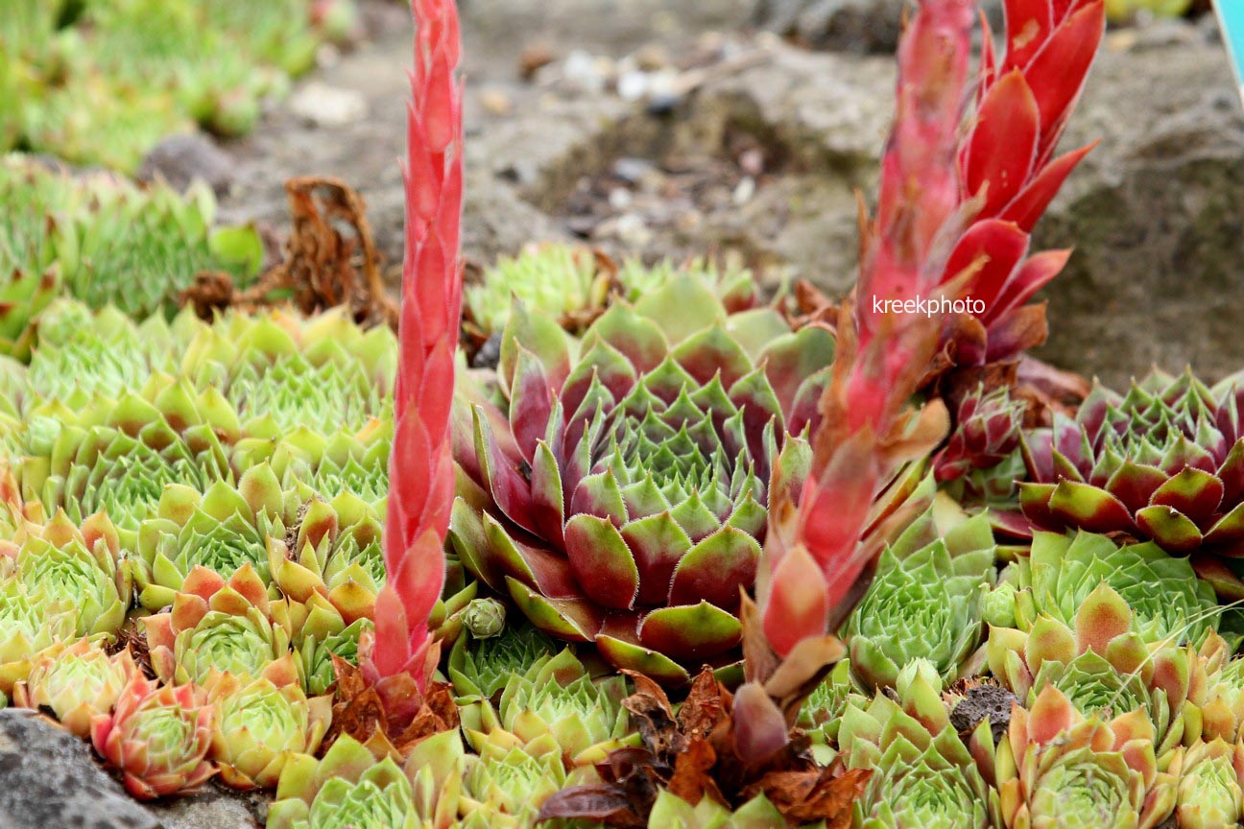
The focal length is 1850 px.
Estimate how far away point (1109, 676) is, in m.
0.447
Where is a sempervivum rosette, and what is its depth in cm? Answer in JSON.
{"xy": [637, 472], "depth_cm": 46.2}
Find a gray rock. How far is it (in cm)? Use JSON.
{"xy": [188, 162], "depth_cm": 74.7}
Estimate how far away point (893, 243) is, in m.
0.375
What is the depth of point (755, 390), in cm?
48.8
